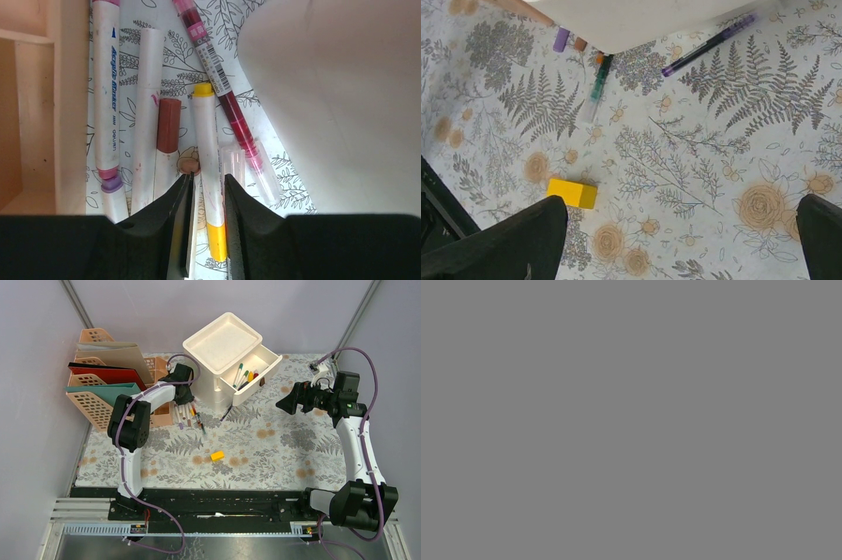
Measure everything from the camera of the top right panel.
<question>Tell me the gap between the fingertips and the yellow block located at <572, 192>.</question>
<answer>31.4 cm.</answer>
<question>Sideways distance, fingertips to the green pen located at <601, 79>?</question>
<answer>9.7 cm left.</answer>
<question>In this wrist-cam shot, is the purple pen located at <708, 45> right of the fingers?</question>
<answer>Yes.</answer>
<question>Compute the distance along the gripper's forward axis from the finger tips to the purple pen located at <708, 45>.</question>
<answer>27.9 cm.</answer>
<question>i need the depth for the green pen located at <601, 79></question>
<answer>48.1 cm.</answer>
